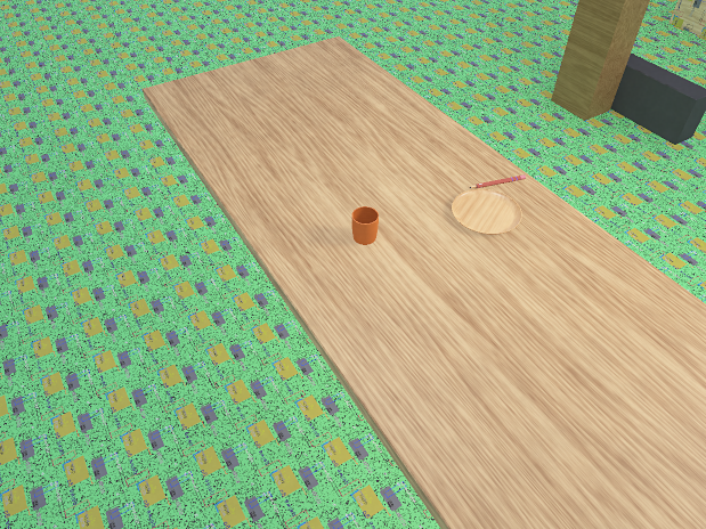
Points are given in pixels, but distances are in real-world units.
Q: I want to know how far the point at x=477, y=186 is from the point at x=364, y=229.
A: 28 cm.
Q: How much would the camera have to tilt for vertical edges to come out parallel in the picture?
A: 46 deg.
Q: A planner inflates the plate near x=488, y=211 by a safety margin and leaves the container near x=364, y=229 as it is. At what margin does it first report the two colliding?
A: 15 cm.
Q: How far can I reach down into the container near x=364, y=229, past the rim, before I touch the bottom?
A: 4 cm.
